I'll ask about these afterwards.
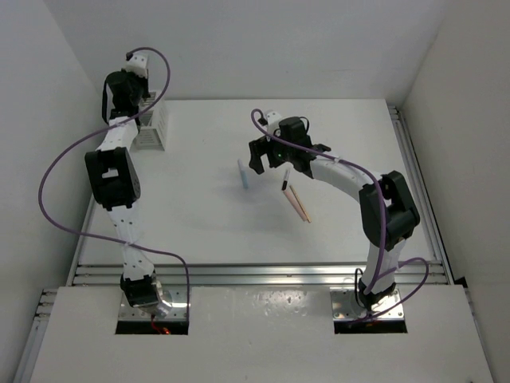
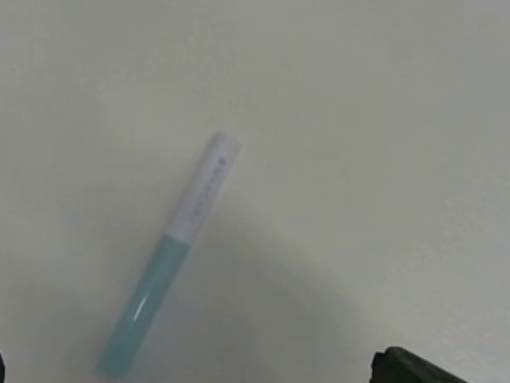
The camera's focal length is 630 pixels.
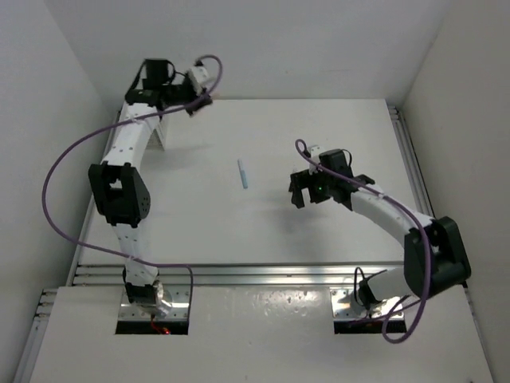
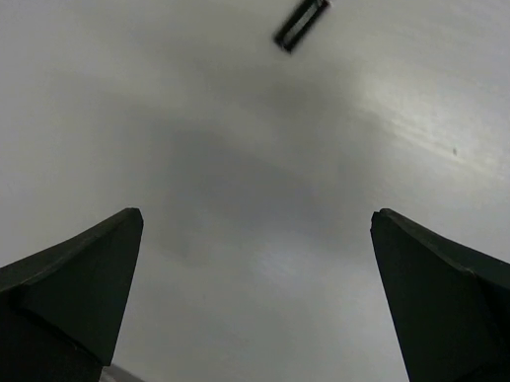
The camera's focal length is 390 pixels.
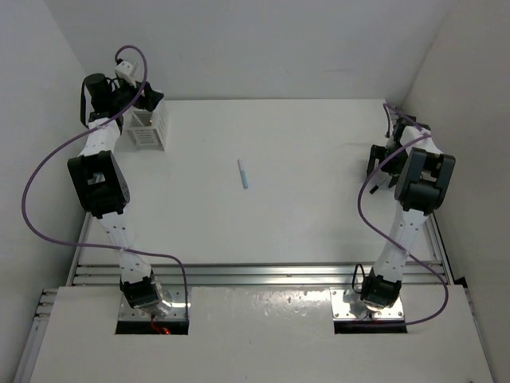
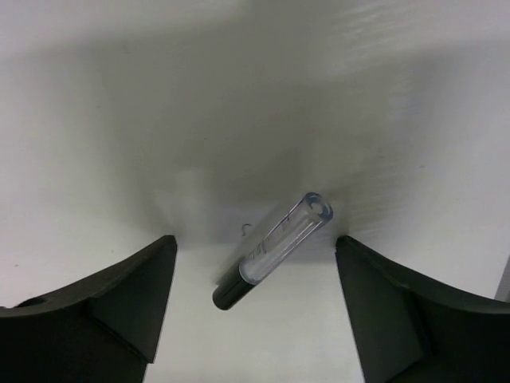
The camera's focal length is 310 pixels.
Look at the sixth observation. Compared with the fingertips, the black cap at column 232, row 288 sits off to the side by 13 millimetres left.
